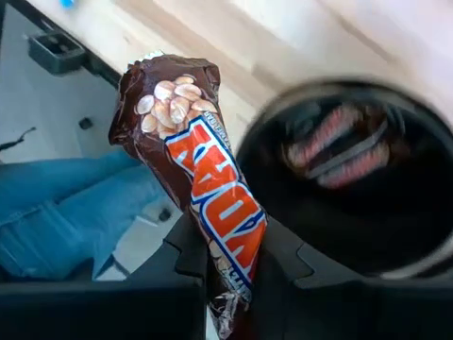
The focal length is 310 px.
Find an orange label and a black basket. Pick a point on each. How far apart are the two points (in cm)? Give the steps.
Orange label: at (197, 161), depth ≈ 8.1 cm
Black basket: at (357, 189), depth ≈ 28.6 cm
Offset in the image plane ≈ 14.7 cm
Depth offset = 28.6 − 8.1 = 20.5 cm
Distance = √(offset in the image plane² + depth offset²) = √(14.7² + 20.5²) = 25.2 cm
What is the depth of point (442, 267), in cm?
30.6
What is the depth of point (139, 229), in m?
1.714
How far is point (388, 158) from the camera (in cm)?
26.1
